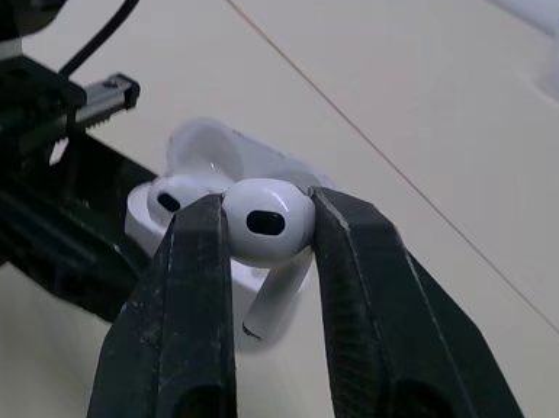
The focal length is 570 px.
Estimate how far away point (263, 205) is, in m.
0.098
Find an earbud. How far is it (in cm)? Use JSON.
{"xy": [270, 215], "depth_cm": 9.7}
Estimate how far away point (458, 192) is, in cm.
40.0
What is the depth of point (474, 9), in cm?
72.9
